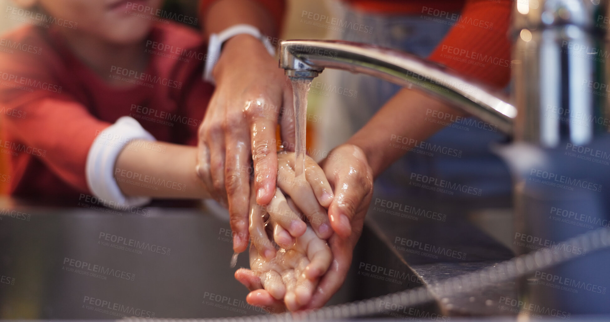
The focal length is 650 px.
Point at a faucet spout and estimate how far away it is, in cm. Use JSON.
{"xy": [396, 73], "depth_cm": 48.1}
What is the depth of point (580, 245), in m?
0.455
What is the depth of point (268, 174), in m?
0.674
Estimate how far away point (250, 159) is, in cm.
72.0
